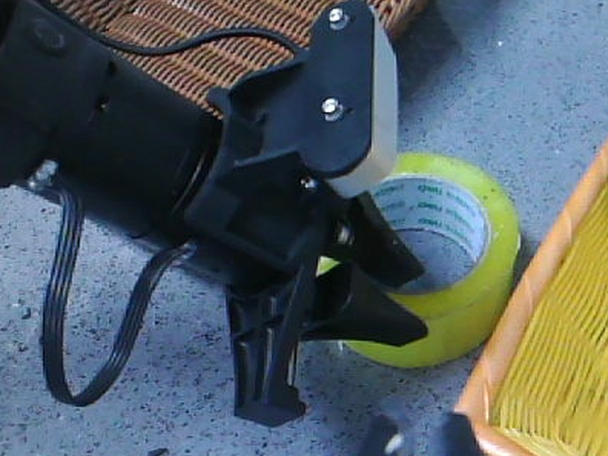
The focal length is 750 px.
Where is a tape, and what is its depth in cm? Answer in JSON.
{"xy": [452, 212], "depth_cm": 41.9}
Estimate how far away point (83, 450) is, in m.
0.370
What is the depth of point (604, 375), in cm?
37.8
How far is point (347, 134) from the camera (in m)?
0.237
